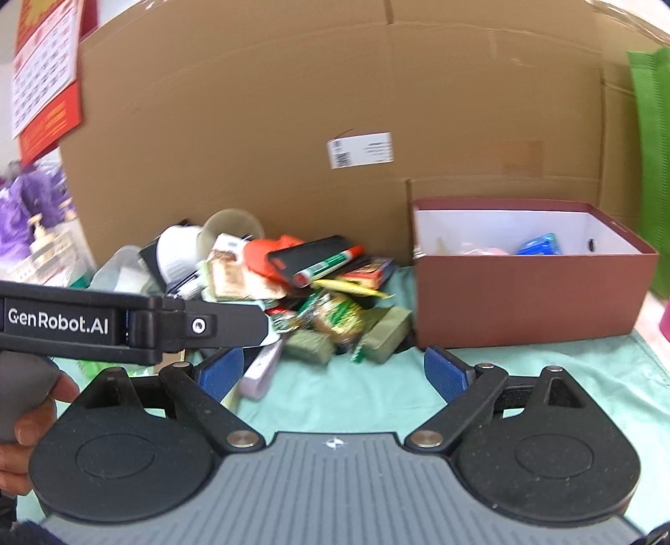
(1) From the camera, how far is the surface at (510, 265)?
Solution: It's roughly 23.9cm from the lens.
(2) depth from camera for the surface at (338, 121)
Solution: The depth is 36.9cm.
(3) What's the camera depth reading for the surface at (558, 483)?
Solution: Depth: 3.6cm.
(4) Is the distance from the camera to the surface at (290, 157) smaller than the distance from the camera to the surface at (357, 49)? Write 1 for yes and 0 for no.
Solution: 0
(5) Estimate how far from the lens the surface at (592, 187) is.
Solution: 35.7cm, roughly.
